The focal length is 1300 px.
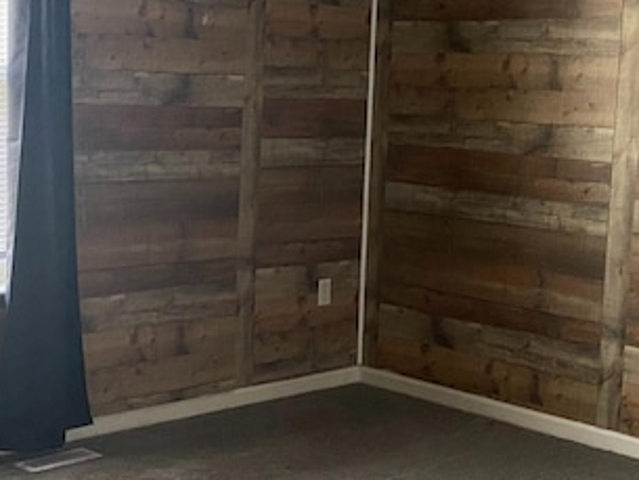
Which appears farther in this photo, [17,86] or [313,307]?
[313,307]

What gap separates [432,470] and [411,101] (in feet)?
5.40

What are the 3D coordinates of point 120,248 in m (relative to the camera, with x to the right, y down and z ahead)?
(-0.73, 0.03, 4.76)

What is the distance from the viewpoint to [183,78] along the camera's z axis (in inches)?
191

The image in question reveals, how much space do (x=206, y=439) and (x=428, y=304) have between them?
1.20m

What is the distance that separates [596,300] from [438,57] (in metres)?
1.20

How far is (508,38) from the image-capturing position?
16.7 ft

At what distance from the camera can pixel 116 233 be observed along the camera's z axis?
4.73 m

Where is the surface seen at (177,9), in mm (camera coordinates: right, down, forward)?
(-527, -853, 4784)

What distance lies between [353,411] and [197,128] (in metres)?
1.29

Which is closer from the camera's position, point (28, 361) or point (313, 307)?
point (28, 361)

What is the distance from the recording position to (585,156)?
4.90m

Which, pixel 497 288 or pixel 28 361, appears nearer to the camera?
pixel 28 361

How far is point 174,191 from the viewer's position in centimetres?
489

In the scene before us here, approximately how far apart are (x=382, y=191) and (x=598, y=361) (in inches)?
48.3

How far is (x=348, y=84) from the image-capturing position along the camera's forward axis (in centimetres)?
548

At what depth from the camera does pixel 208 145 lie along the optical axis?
196 inches

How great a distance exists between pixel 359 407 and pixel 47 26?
2.01m

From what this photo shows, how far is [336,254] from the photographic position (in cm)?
556

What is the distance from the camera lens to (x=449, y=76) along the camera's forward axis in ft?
17.4

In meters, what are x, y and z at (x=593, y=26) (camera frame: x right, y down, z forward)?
(1.02, -0.80, 4.84)
